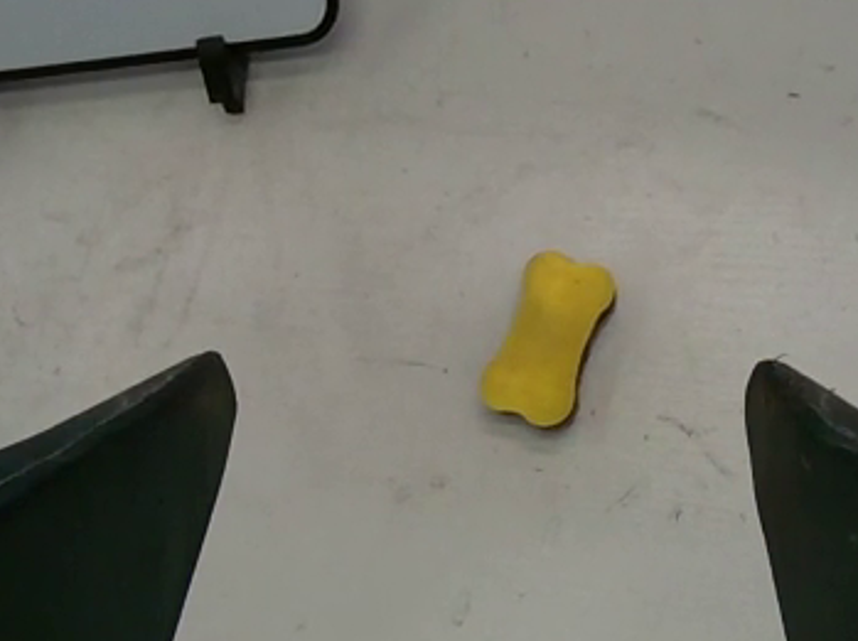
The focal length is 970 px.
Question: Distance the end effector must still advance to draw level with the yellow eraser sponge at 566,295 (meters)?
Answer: 0.167 meters.

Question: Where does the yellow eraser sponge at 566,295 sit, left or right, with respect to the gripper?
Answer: Right.

